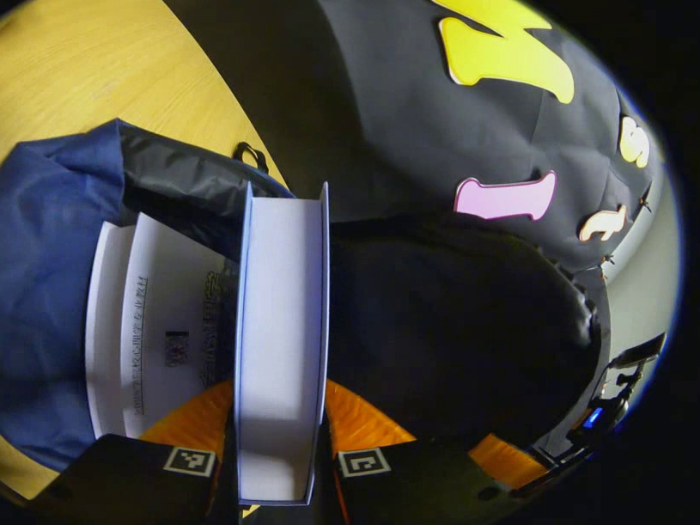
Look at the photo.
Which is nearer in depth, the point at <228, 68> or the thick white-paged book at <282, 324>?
The thick white-paged book at <282, 324>.

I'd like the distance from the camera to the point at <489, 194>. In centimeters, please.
51.7 centimeters.

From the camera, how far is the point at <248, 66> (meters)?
0.269 meters.

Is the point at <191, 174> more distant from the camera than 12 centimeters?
Yes.

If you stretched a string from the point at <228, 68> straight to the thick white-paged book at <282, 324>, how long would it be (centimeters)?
39.8 centimeters.

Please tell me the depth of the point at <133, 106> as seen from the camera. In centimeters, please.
13.5 centimeters.

